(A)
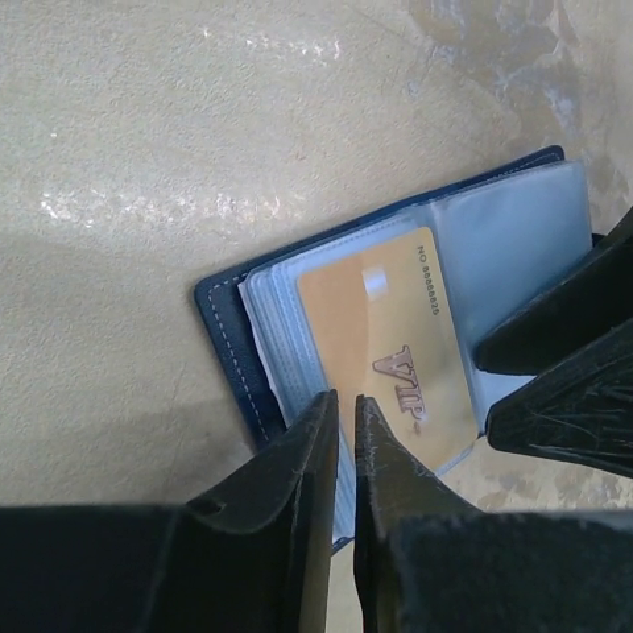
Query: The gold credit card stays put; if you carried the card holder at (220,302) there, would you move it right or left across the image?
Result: Right.
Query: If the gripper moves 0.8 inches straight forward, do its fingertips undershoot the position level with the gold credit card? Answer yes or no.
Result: Yes.
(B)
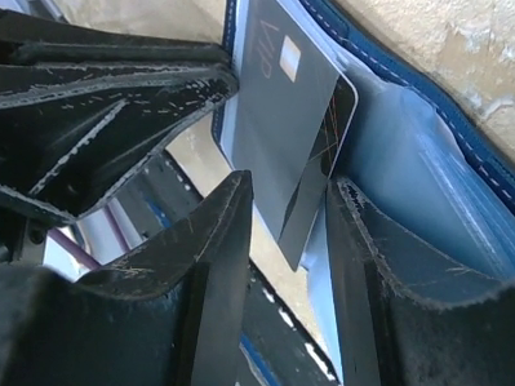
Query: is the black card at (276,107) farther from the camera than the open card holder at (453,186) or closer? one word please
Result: Farther.
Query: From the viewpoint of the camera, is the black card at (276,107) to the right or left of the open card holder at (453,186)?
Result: Left.
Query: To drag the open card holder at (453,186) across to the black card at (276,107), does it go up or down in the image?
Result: Up.
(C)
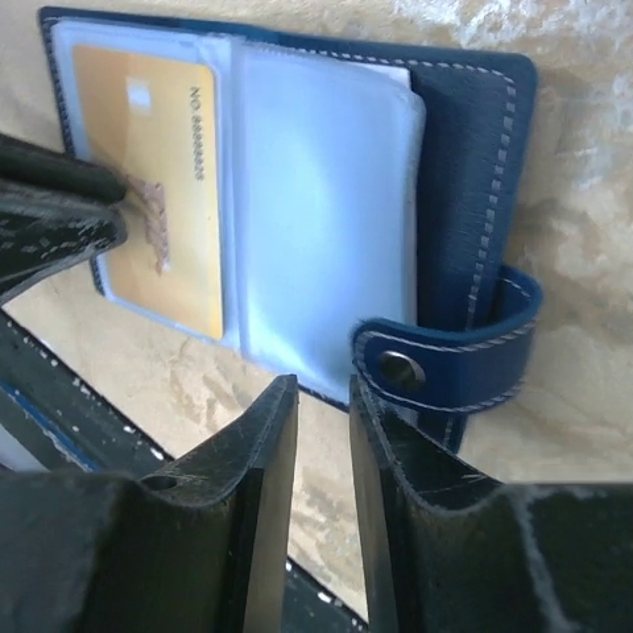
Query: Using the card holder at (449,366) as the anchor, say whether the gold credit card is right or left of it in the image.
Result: Left.
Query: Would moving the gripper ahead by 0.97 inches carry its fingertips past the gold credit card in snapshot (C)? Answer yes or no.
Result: No.
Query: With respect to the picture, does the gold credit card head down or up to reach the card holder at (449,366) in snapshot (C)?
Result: Down.
